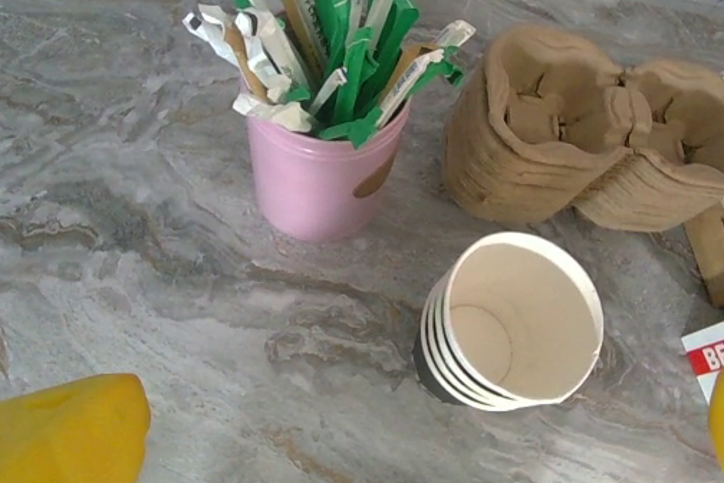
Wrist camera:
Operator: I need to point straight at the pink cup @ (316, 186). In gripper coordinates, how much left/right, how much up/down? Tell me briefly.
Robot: You'd move 7.0 cm left and 8.4 cm down.
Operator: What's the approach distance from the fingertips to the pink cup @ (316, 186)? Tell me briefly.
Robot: 26.4 cm from the fingertips.
